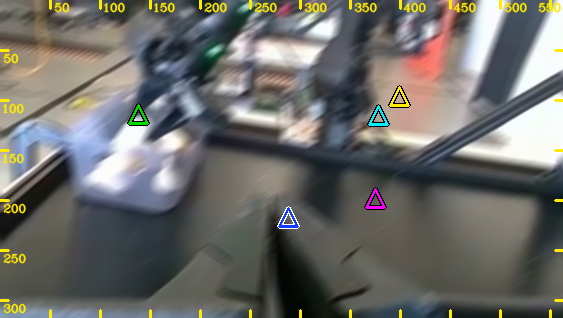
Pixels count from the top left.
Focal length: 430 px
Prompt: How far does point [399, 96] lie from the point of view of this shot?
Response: About 4.02 meters

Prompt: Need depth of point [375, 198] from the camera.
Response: About 0.60 meters

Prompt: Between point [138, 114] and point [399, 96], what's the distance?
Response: About 3.73 meters

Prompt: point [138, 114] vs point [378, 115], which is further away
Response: Point [378, 115]

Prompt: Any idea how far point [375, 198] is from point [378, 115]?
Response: About 2.94 meters

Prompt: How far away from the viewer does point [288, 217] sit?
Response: About 0.09 meters

